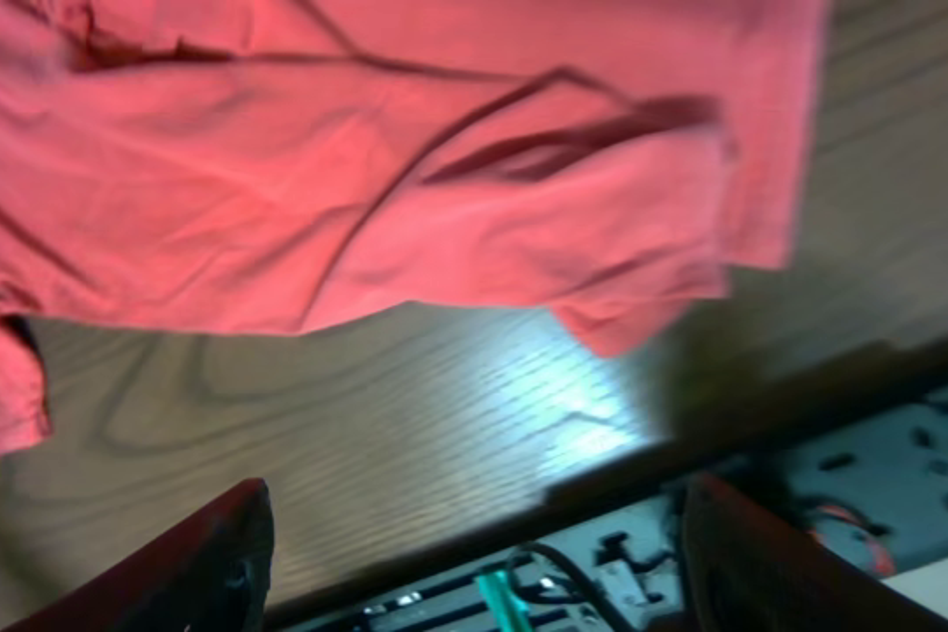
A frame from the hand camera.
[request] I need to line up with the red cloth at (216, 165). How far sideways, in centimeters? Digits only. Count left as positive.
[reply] +14.4
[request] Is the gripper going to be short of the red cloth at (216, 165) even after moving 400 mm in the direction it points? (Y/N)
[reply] N
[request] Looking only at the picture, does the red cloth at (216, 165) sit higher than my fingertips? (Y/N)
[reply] Y
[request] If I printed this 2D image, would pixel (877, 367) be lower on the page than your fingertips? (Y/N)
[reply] N
